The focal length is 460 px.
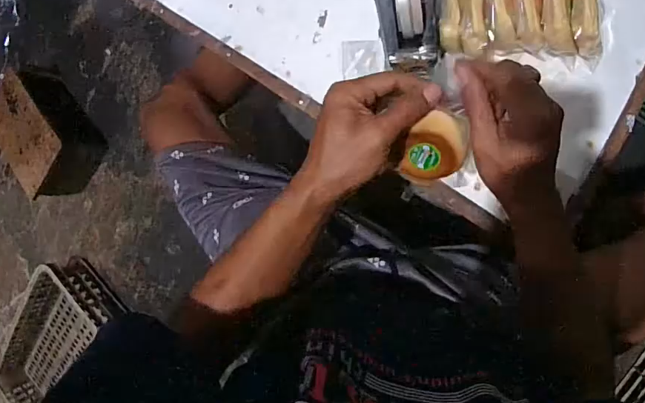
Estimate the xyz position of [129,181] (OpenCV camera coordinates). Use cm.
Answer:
(-44.3, -3.6, 98.5)

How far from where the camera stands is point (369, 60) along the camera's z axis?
1.874 ft

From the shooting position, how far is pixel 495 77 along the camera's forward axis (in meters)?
0.315

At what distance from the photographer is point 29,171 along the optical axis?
0.832 meters

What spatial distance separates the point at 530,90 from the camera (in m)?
0.312

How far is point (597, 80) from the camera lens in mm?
497

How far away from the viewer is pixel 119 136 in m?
0.990

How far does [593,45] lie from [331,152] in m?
0.350

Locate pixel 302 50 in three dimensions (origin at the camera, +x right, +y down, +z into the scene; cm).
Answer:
(-2.8, -20.2, 58.9)

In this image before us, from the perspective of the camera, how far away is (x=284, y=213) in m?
0.365

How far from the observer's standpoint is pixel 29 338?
0.990 m

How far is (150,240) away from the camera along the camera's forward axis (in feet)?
3.198

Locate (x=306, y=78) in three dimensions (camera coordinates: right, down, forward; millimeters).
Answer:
(-22, -164, 592)
